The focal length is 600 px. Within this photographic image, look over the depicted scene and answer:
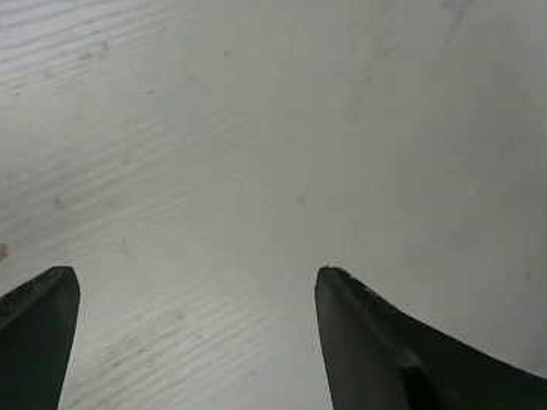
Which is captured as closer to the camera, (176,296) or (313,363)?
(176,296)

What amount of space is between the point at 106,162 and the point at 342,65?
0.122m

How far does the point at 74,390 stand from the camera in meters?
0.198

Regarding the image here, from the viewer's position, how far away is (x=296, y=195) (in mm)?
257

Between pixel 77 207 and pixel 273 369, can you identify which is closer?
pixel 77 207

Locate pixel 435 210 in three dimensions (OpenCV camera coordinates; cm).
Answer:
(8.1, 0.3, 30.9)

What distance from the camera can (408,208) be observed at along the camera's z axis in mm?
298

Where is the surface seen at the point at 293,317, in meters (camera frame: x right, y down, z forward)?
(0.008, 0.048, 0.255)

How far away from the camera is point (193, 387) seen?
8.87 inches

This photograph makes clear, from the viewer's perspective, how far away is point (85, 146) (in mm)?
201

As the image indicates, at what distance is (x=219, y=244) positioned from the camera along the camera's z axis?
233 millimetres

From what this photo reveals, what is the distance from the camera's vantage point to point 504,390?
0.072 meters

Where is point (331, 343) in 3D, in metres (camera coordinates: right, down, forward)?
(0.012, 0.030, 0.129)

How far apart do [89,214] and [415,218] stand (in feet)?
0.543

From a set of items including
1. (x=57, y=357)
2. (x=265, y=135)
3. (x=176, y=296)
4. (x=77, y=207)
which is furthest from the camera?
(x=265, y=135)

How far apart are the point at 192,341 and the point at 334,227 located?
84 millimetres

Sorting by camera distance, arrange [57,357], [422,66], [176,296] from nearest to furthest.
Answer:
[57,357] → [176,296] → [422,66]

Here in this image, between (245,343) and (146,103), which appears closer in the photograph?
(146,103)

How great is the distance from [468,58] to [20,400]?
0.954 feet

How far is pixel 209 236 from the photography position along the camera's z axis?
23.0cm

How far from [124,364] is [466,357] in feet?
0.489

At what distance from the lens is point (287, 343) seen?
9.94 inches

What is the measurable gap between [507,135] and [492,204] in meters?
0.041
